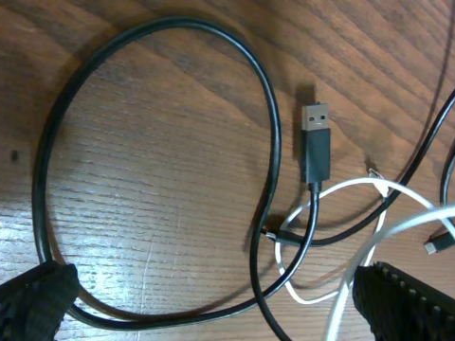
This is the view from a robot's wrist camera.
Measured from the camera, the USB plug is 16 cm away.
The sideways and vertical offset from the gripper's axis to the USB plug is 5 cm right and 1 cm up.
